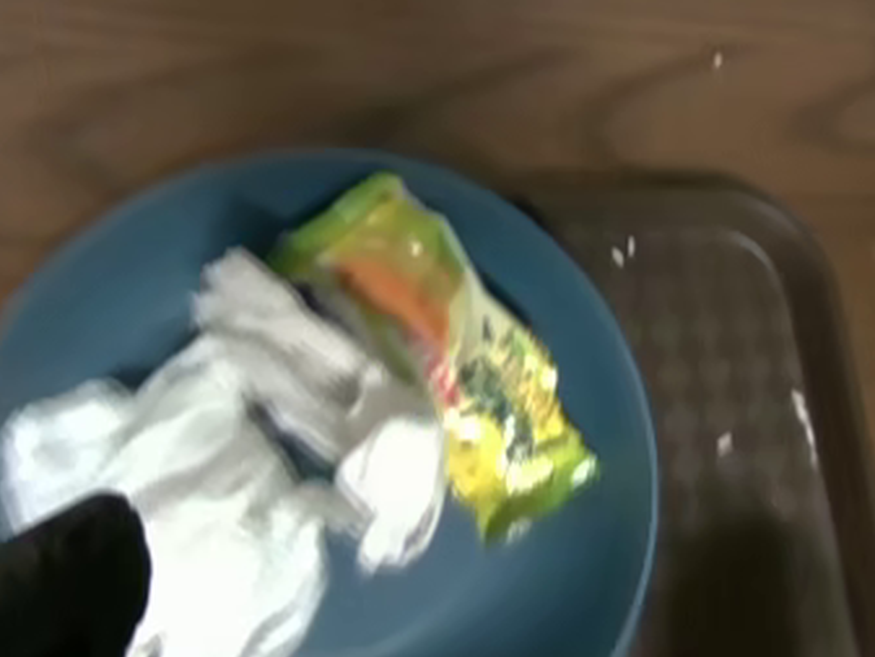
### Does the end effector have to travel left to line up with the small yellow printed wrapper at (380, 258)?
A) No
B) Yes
B

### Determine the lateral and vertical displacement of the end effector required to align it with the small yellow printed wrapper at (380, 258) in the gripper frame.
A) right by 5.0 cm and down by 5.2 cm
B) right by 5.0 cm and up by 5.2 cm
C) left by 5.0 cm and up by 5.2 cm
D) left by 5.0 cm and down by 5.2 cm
D

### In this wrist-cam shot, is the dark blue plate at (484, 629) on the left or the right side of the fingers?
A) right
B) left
B

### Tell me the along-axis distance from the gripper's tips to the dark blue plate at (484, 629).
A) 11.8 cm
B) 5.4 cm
A

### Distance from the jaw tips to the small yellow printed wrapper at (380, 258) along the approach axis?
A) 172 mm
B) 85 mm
A

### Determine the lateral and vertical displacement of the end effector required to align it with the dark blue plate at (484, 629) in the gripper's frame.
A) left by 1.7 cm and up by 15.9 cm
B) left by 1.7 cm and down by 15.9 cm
B

